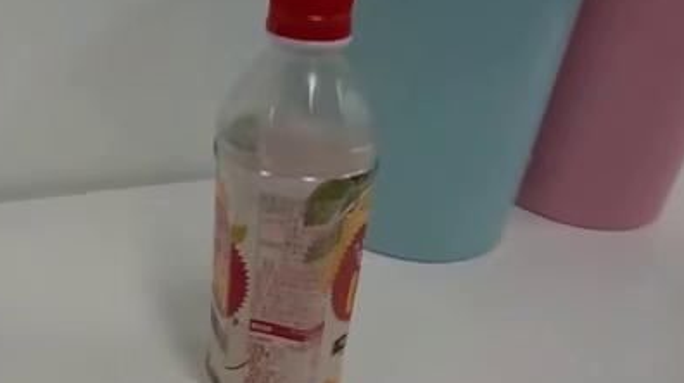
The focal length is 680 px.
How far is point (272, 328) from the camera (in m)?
0.297
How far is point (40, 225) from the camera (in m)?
0.467
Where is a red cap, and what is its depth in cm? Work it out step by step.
Location: (310, 2)
Edge pixels: (269, 1), (352, 6)
Apparent size = sqrt((352 - 269)**2 + (6 - 1)**2) = 83 px
Actual size ~ 3.0 cm
Depth = focal length * actual size / apparent size = 680 * 3.0 / 83 = 24.6 cm
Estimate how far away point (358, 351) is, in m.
0.388
